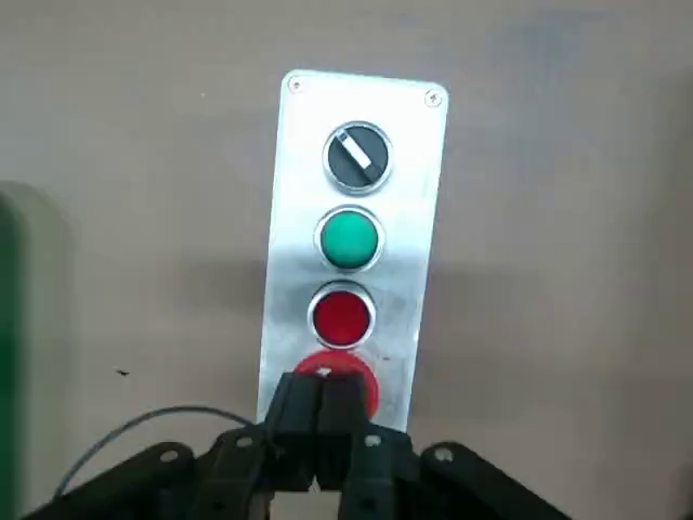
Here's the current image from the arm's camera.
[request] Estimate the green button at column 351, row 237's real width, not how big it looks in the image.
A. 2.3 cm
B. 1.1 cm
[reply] A
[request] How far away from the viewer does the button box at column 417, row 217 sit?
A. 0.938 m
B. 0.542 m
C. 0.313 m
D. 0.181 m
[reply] D
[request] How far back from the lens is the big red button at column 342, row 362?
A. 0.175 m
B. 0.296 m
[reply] A
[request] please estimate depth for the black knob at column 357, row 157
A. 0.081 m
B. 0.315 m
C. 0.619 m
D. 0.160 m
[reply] D
